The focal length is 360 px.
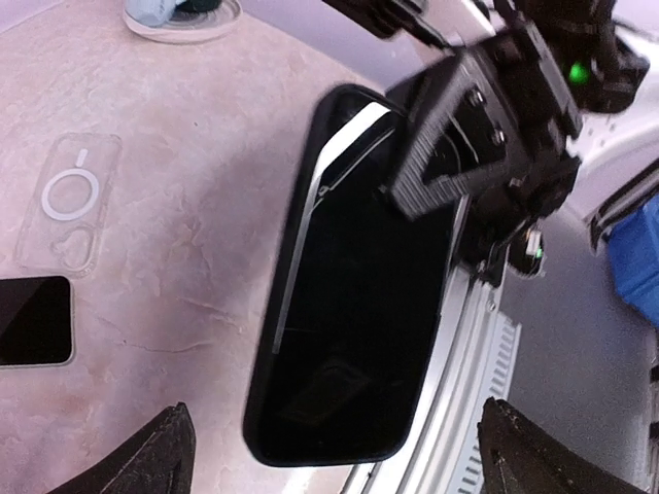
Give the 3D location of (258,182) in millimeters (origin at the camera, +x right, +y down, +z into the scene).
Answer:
(-71, -64, 351)

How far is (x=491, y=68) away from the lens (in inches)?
5.57

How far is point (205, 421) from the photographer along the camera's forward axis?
0.231 meters

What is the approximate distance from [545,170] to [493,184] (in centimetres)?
23.4

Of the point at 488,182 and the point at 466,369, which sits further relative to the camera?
the point at 466,369

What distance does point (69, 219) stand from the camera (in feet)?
0.847

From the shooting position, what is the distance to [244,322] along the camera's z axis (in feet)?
0.915

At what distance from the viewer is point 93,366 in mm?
217

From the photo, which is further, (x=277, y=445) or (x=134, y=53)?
(x=134, y=53)

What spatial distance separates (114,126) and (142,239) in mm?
144

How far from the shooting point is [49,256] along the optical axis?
0.779 ft

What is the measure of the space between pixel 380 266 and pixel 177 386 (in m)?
0.190

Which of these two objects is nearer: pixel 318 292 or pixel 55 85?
pixel 318 292

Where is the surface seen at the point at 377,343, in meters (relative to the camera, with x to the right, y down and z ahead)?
(0.017, 0.036, 0.132)

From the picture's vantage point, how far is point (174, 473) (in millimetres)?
81

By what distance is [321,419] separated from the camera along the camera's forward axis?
4.78 inches

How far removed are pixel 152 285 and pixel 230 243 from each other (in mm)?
77
